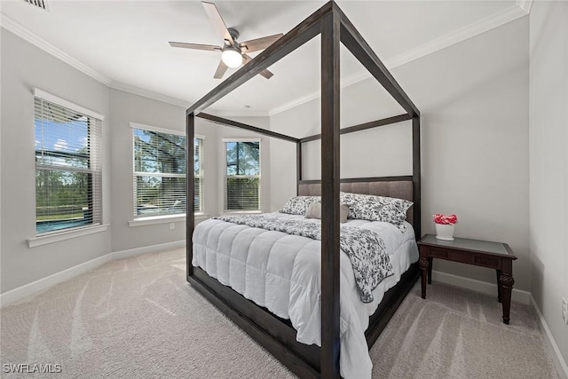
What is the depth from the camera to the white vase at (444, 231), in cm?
223.8
